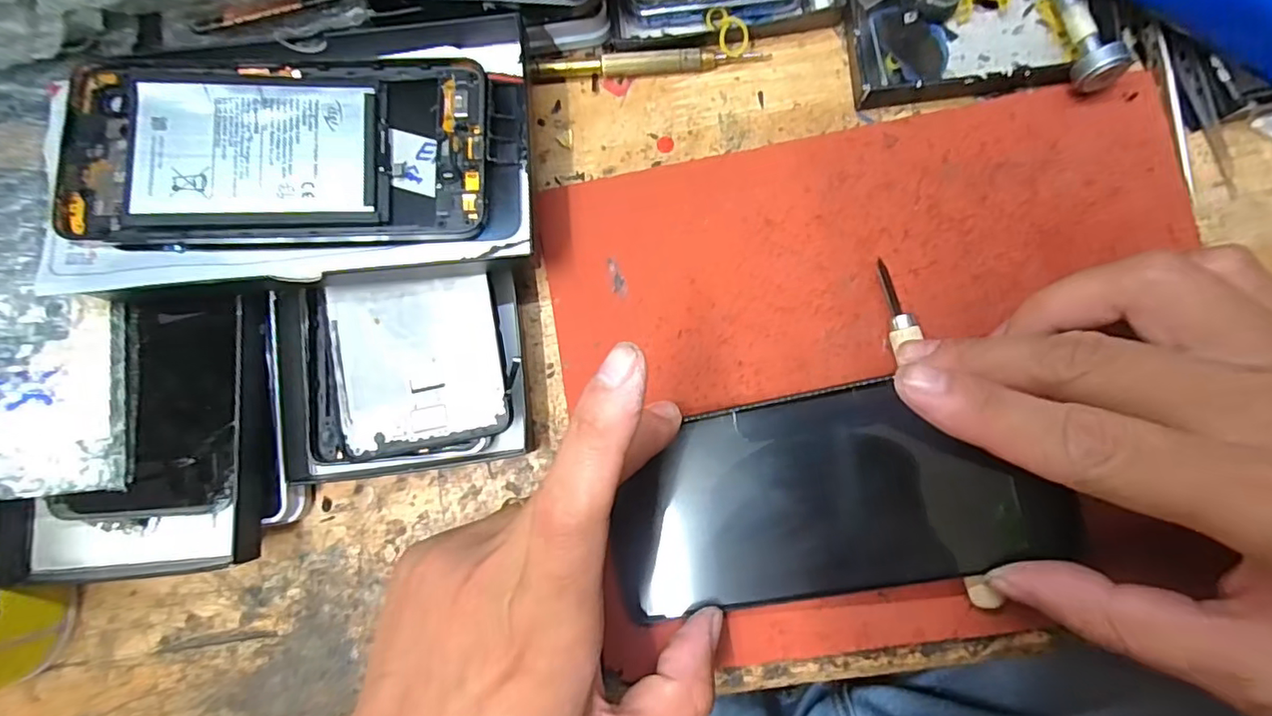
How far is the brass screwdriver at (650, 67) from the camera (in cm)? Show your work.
Edge pixels: (530, 71), (771, 56)
Physical size parallel to the image plane ≈ 10.5 cm
Size in pixels = sqrt((771 - 530)^2 + (71 - 56)^2) = 241 px
Focal length ≈ 580 px
Distance = focal length * physical size / size in pixels = 580 * 10.5 / 241 = 25.3 cm
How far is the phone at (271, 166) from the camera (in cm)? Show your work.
Edge pixels: (59, 155), (492, 152)
Physical size parallel to the image plane ≈ 17.1 cm
Size in pixels = sqrt((492 - 59)^2 + (155 - 152)^2) = 433 px
Distance = focal length * physical size / size in pixels = 580 * 17.1 / 433 = 22.9 cm
